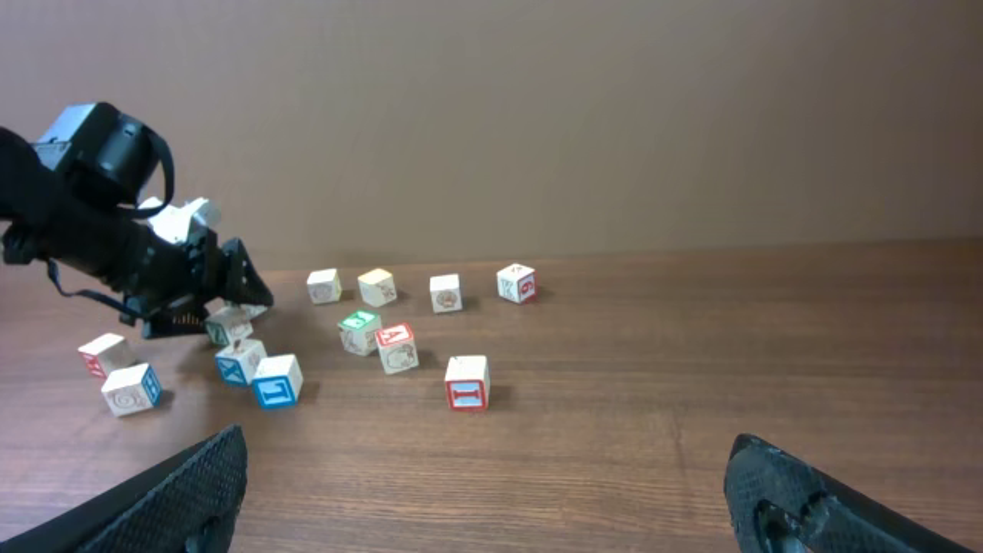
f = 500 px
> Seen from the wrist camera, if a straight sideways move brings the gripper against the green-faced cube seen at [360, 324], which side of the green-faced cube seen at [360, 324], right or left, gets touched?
right
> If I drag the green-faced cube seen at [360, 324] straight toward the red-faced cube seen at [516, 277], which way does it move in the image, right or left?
right
